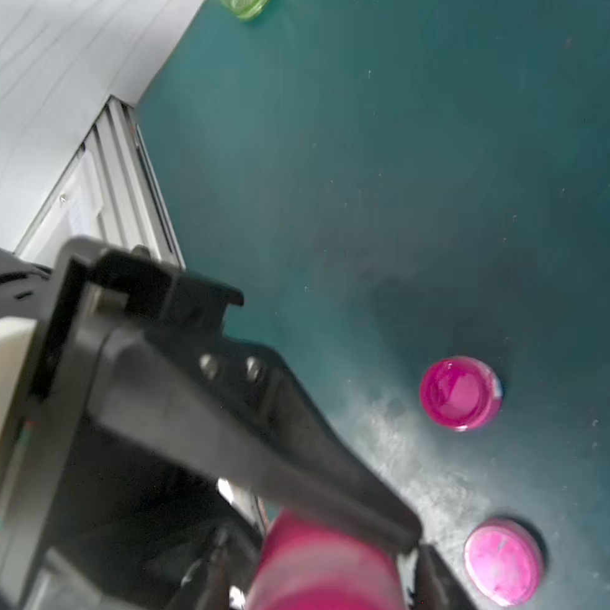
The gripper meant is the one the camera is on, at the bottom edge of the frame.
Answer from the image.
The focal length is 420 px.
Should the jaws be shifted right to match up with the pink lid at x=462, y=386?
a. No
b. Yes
b. Yes
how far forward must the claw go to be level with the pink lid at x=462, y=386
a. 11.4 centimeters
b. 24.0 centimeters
a. 11.4 centimeters
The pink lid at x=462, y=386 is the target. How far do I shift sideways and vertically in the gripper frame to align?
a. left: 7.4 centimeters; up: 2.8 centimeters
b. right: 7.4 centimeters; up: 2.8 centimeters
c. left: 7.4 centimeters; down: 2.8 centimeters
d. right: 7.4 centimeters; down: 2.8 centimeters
d. right: 7.4 centimeters; down: 2.8 centimeters
